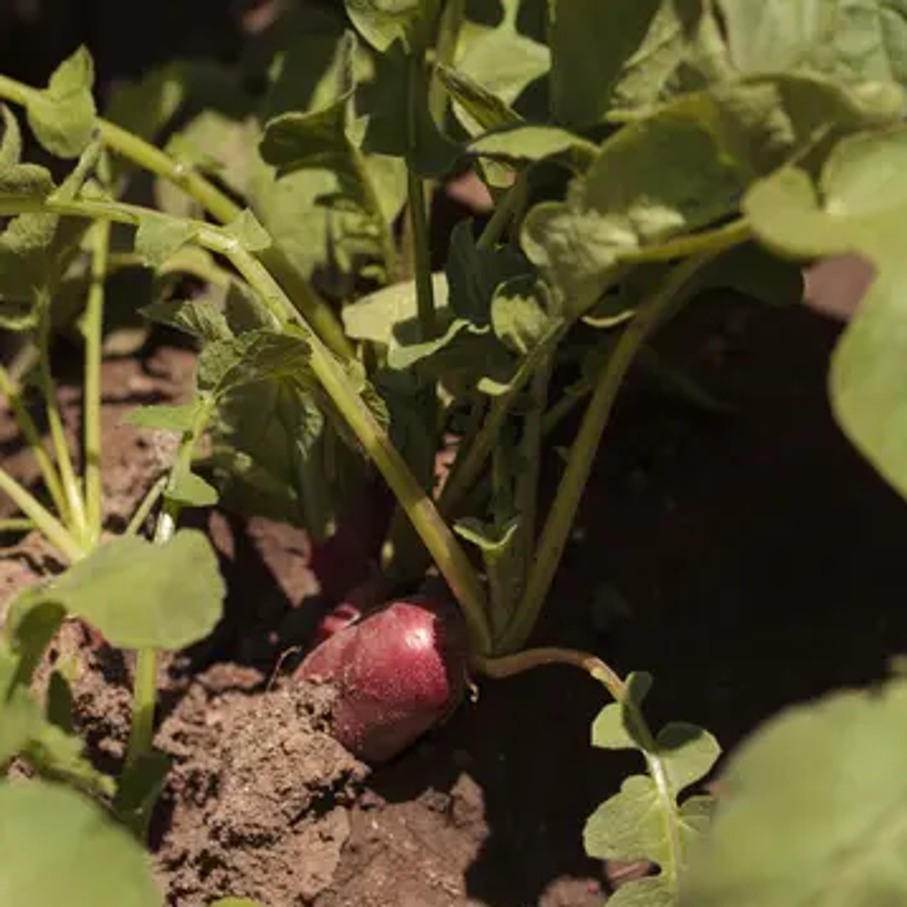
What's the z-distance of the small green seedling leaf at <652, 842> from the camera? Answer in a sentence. The depth of the small green seedling leaf at <652, 842> is 17.0 inches.
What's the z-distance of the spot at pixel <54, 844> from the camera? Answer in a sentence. The depth of the spot at pixel <54, 844> is 14.4 inches.
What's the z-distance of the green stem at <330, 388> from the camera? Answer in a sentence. The depth of the green stem at <330, 388> is 18.0 inches.
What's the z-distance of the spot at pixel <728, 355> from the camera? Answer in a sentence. The depth of the spot at pixel <728, 355> is 21.6 inches.
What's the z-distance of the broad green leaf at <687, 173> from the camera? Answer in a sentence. The depth of the broad green leaf at <687, 173> is 15.8 inches.
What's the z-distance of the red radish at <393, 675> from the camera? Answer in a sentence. The depth of the red radish at <393, 675> is 18.7 inches.
